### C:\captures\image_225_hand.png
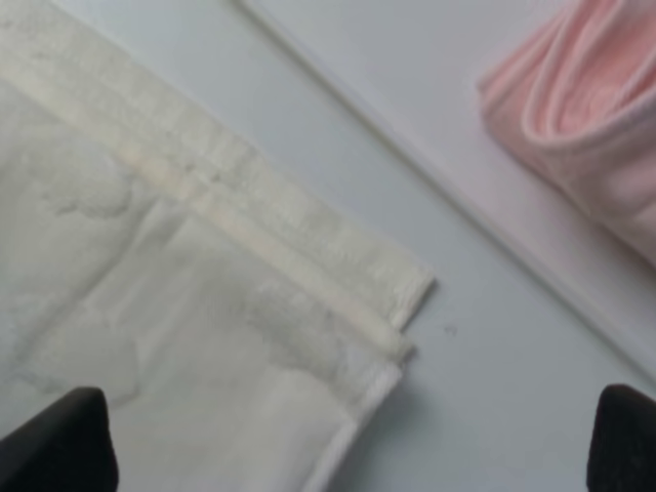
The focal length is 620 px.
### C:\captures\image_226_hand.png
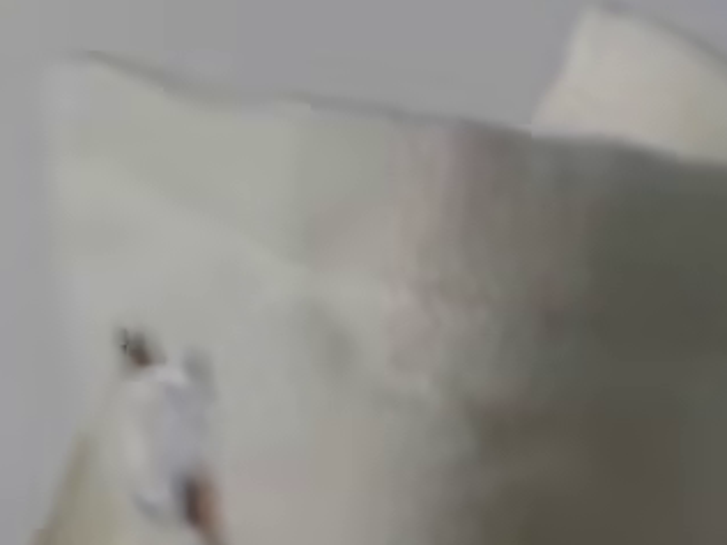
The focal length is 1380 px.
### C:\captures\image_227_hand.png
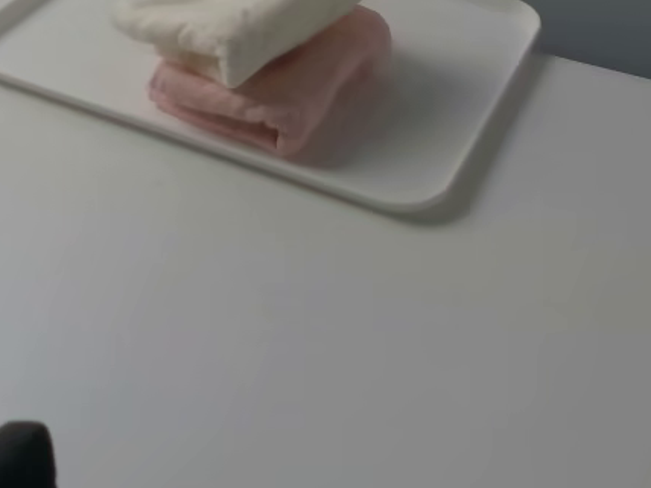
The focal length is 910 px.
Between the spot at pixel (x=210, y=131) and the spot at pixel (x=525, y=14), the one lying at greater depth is the spot at pixel (x=525, y=14).
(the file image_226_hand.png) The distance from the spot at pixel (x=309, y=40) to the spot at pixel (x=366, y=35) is 1.3 centimetres.
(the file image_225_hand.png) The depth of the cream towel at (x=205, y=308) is 22.0 centimetres.
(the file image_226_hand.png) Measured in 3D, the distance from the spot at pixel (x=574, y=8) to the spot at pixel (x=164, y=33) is 9.4 centimetres.
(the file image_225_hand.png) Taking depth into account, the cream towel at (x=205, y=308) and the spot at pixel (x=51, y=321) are 5.0 centimetres apart.
